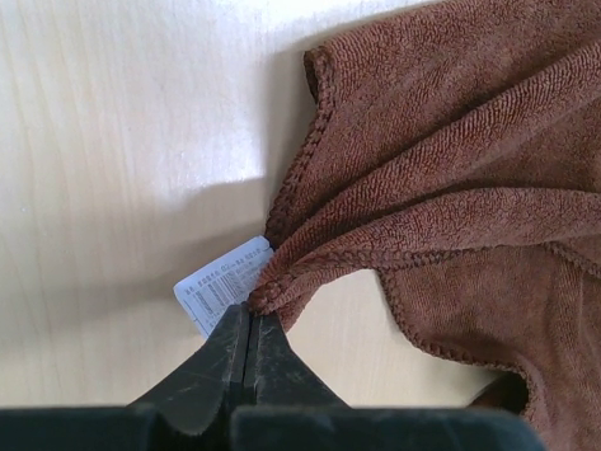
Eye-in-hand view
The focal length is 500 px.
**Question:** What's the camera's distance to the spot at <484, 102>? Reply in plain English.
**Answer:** Looking through the camera, the spot at <484, 102> is about 17.7 cm away.

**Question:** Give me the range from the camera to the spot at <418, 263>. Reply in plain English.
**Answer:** The camera depth at the spot at <418, 263> is 18.9 cm.

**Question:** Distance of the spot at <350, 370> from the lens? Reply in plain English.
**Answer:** The depth of the spot at <350, 370> is 20.7 cm.

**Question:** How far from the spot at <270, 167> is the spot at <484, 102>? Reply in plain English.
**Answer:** Between the spot at <484, 102> and the spot at <270, 167>, the distance is 7.9 cm.

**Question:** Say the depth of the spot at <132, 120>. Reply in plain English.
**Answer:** The range from the camera to the spot at <132, 120> is 13.6 cm.

